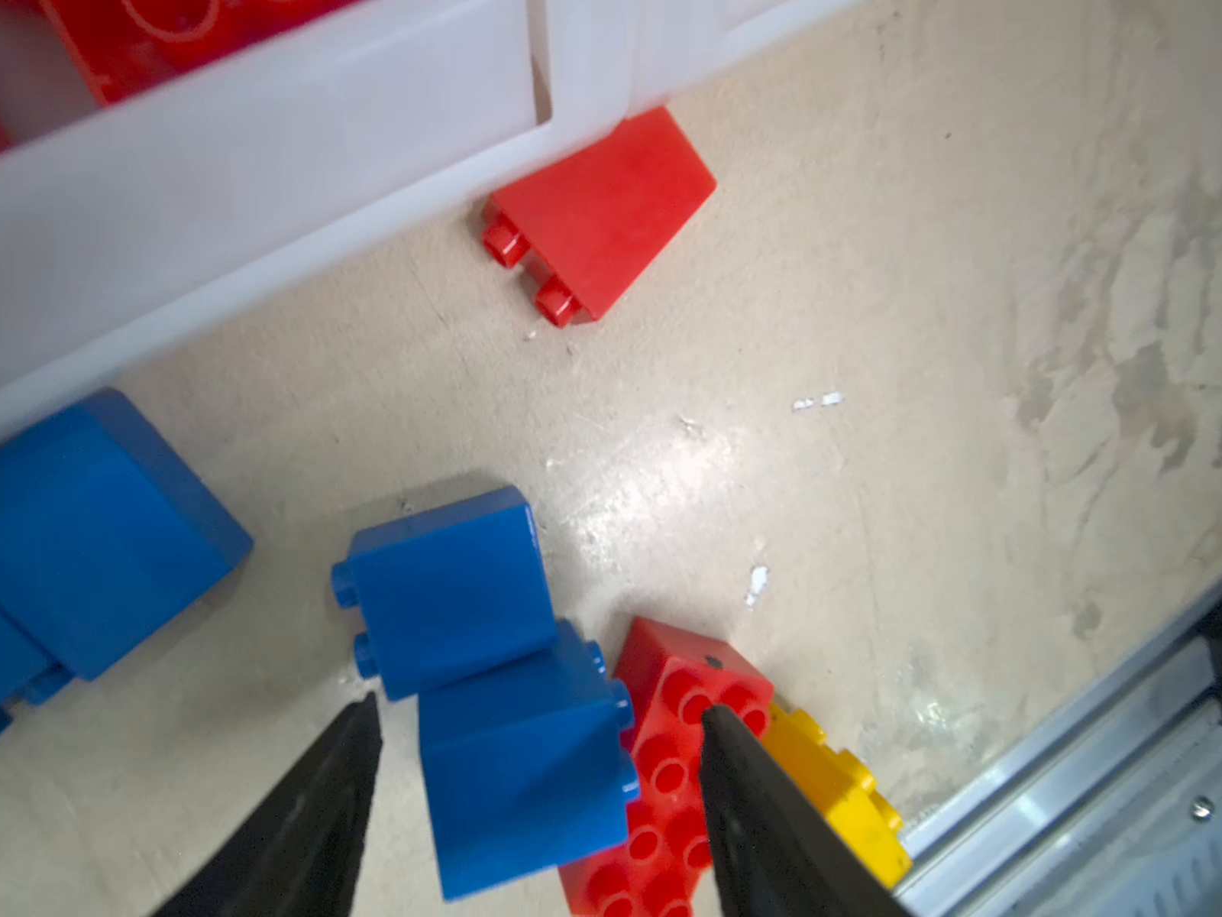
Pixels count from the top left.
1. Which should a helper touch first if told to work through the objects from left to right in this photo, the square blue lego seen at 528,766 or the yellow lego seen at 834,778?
the square blue lego
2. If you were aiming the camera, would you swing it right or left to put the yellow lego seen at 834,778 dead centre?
right
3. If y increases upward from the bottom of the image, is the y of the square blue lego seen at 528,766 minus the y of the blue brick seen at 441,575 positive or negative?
negative
